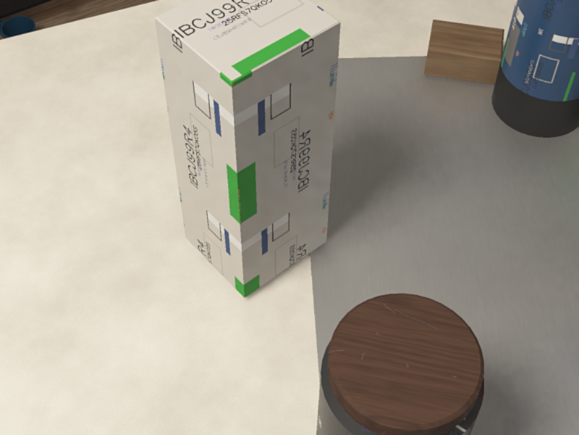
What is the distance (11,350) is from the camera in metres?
0.58

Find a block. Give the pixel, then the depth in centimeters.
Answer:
(464,51), 72.0 centimeters

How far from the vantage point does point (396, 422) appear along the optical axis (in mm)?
406

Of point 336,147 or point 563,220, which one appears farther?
point 336,147

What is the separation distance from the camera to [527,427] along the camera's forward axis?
21.46 inches

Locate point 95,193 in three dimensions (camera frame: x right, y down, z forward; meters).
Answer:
(-0.147, -0.018, 0.664)

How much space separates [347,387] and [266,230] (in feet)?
0.56

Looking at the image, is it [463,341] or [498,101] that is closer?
[463,341]

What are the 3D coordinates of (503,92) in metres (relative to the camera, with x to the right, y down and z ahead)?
(0.169, -0.099, 0.695)

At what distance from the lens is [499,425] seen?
54.5cm

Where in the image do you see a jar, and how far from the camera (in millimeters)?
(401, 370), 422 millimeters

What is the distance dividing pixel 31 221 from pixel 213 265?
0.14 metres

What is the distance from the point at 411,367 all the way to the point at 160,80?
0.41m

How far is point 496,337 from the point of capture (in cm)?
58.5

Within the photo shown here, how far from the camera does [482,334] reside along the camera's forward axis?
0.59 metres

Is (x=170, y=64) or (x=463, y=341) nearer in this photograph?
(x=463, y=341)

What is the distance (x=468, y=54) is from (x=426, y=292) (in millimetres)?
222

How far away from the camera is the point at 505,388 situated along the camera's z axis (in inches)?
22.11

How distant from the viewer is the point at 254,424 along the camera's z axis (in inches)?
21.58
